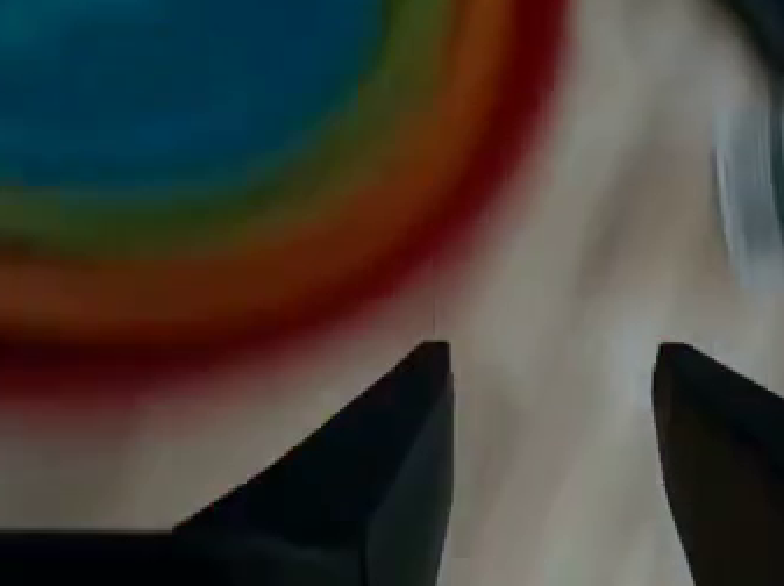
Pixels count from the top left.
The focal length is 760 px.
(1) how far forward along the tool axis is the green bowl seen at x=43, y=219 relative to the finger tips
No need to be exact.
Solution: 4 cm
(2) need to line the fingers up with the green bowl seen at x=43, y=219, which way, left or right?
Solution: Left
